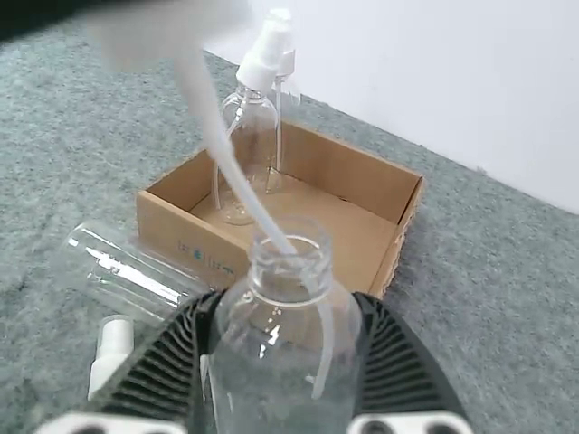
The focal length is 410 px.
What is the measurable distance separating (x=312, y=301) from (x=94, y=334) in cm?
19.2

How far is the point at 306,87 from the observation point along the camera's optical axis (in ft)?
1.81

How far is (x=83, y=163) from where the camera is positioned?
0.37 meters

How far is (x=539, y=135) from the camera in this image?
0.43 metres

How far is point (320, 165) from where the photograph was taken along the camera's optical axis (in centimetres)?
37.5

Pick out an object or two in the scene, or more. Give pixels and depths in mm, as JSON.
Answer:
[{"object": "bottle", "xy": [271, 380], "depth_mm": 106}]

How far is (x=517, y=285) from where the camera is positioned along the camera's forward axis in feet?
1.13

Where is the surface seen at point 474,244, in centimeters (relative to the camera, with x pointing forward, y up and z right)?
(37.4, -2.5, 16.1)

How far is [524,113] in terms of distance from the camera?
431 millimetres

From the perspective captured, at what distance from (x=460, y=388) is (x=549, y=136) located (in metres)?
0.30

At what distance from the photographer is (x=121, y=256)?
0.28 metres

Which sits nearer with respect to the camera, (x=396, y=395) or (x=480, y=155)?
(x=396, y=395)

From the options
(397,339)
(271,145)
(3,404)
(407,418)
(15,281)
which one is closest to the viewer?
(407,418)

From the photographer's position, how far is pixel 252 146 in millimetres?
315

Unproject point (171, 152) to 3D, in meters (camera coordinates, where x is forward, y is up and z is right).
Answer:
(0.410, 0.065, -0.127)

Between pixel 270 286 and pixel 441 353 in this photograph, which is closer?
pixel 270 286

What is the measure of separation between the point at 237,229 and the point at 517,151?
321 mm

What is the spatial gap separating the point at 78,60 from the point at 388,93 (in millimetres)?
388
